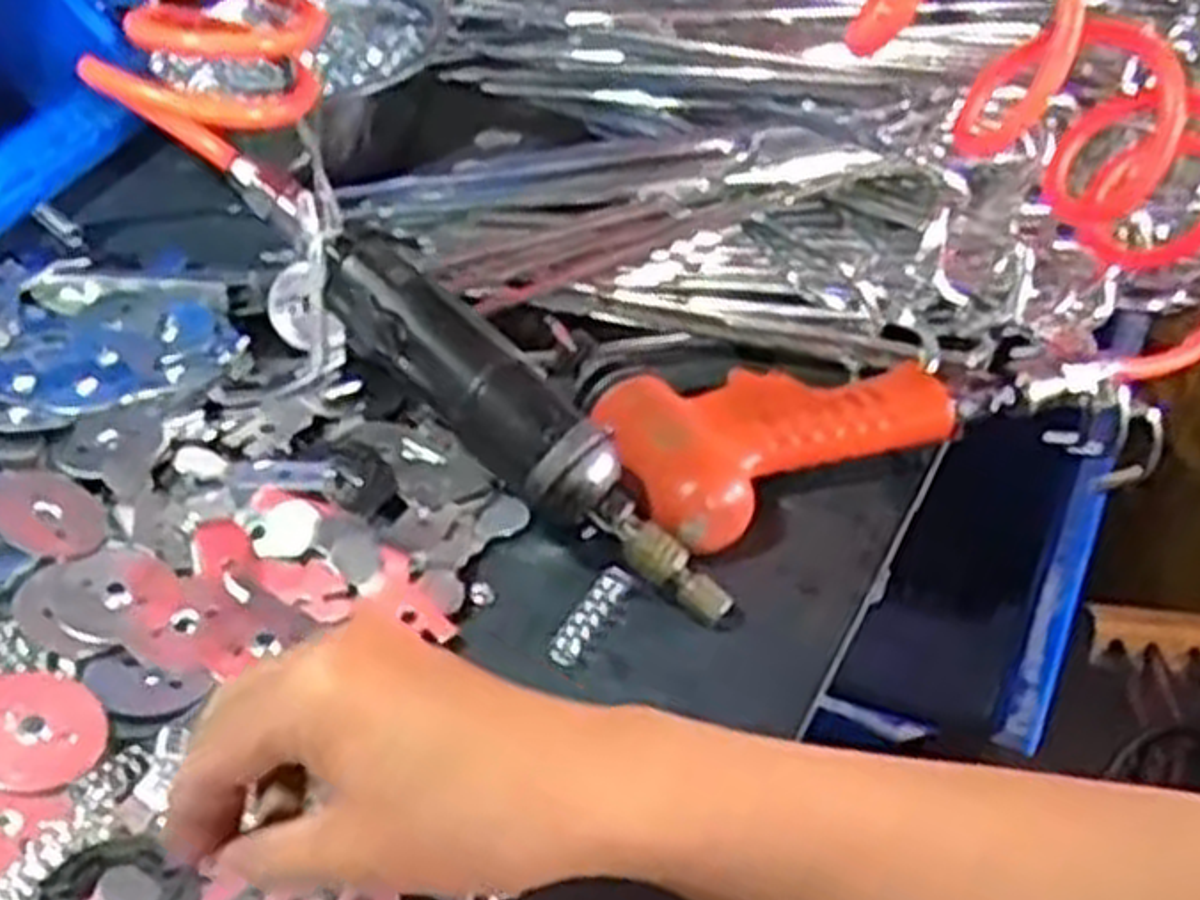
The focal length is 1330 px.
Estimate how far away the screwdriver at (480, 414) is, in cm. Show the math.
Opposite edges: (234, 158), (723, 618)
Physical size across the view ≈ 26.5 cm
Apparent size = √((723 − 234)² + (618 − 158)²) = 671 px
Distance = focal length × physical size / apparent size = 1330 × 26.5 / 671 = 52.5 cm
